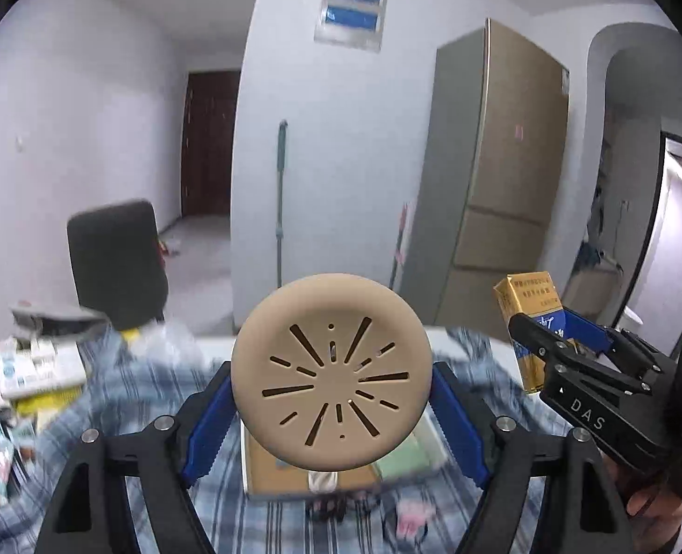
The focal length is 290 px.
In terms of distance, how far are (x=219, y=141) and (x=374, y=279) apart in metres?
3.107

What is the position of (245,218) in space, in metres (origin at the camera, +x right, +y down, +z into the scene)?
(-0.471, -0.293, 1.339)

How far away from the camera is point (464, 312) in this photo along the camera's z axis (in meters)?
1.209

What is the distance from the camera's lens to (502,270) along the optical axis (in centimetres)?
114.4

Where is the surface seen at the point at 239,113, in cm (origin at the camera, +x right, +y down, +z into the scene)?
(-46.3, -76.8, 111.5)

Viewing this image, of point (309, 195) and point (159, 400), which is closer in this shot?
point (159, 400)

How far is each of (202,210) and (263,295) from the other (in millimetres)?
2869

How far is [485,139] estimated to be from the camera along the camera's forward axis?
877 millimetres

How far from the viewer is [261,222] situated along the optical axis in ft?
4.465

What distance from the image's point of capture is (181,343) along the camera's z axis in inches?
16.23

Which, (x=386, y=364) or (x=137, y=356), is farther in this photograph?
(x=137, y=356)

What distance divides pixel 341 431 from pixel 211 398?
48mm

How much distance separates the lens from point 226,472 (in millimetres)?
266

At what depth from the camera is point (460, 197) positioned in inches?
41.23

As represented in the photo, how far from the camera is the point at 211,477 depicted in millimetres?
254

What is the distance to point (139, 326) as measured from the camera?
0.953 meters

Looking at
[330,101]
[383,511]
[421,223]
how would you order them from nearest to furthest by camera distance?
[383,511] < [330,101] < [421,223]

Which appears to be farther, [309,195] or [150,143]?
[150,143]

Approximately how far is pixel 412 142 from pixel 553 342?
141.0 centimetres

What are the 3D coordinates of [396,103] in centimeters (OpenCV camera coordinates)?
(28.0, -86.4, 121.5)

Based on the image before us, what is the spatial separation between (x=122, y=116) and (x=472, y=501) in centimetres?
302.7

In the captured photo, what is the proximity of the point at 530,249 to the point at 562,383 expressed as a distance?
51.46 inches

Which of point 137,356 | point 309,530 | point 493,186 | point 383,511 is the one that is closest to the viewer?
point 309,530
